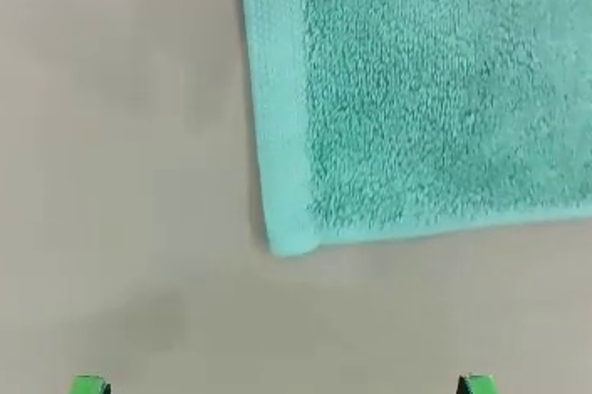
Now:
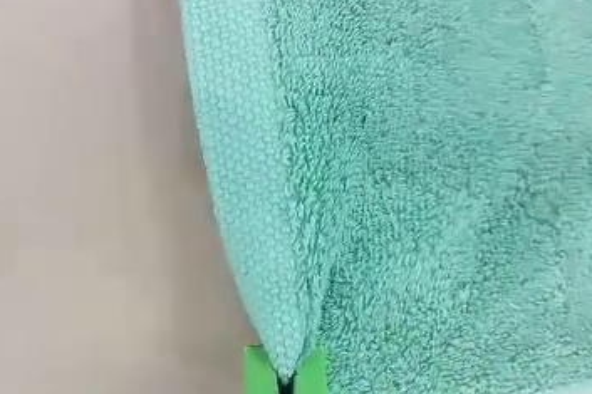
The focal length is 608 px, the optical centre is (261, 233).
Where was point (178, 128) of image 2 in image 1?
[218, 7]
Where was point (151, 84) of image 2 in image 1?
out of view
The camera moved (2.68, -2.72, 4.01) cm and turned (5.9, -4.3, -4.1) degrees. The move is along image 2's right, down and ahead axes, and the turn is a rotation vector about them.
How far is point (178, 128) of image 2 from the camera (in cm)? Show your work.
In image 1: (218, 7)
Lens distortion: too large to triangulate
Depth ≈ 15.7 cm
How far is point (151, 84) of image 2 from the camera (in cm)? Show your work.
In image 1: out of view, so can't triangulate
Depth ≈ 15.3 cm
